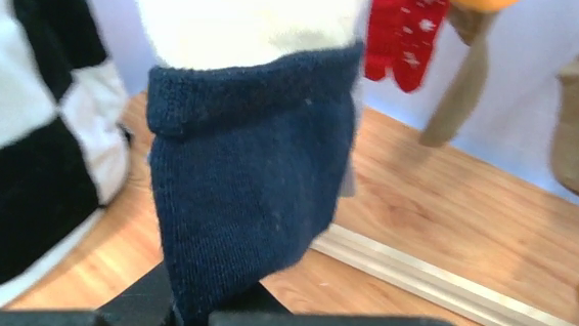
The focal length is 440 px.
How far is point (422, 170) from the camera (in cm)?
57.2
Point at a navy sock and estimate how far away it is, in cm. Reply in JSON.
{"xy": [252, 125], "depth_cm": 8.4}
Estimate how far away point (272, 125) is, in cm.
8.8
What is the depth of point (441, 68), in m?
0.563
